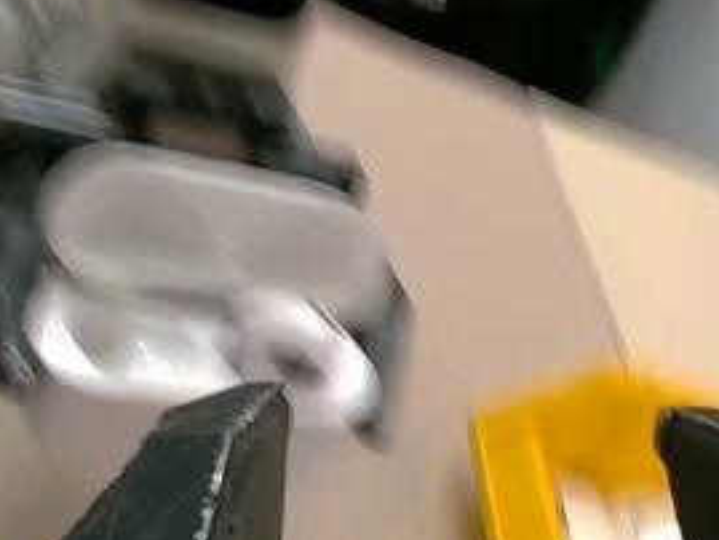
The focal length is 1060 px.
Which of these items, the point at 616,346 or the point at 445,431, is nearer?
the point at 445,431

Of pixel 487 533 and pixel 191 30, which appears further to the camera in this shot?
pixel 487 533

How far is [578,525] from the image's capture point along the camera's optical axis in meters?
0.40

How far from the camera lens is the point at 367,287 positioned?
6.76 inches

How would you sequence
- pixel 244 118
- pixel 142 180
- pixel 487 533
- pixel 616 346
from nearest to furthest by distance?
pixel 142 180
pixel 244 118
pixel 487 533
pixel 616 346

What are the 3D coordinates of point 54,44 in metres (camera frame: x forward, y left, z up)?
(0.295, 0.081, 0.060)

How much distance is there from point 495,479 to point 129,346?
24.8cm

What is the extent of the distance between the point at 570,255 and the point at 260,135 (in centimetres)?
43.2

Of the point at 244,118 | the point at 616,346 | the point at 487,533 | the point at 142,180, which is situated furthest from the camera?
the point at 616,346

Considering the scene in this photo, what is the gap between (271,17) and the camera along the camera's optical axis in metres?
0.23

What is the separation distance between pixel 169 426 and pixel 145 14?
0.526 feet

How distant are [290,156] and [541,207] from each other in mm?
454

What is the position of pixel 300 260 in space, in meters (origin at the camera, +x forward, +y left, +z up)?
(0.169, 0.009, 0.001)

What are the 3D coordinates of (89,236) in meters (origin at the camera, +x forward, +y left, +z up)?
(0.162, 0.040, 0.005)

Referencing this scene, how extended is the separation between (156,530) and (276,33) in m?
0.18

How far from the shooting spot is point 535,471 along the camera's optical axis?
0.38 m

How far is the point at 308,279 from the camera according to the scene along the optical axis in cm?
16.9

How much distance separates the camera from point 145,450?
7.7cm

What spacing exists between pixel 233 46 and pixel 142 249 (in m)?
0.08

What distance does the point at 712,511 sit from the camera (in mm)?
87

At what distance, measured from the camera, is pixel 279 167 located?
0.710ft

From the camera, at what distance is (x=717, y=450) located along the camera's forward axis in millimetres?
87
